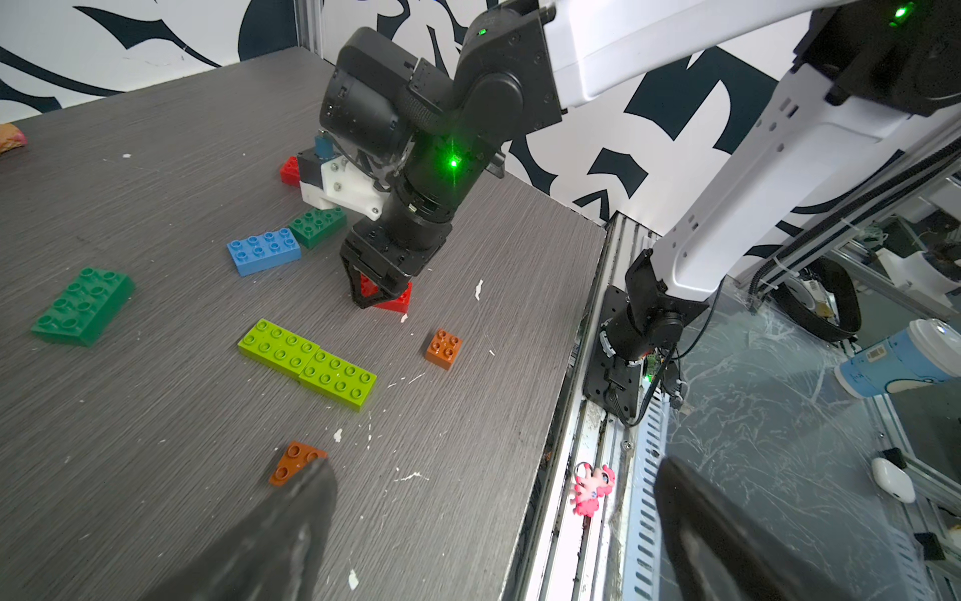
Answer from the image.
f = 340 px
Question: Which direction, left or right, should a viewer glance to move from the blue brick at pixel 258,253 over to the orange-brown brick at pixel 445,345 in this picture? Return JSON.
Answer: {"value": "right"}

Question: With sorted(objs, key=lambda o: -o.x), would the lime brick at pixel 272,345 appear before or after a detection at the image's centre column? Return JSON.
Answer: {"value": "after"}

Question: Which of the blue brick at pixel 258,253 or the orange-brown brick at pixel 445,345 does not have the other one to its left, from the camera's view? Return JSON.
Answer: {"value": "the blue brick"}

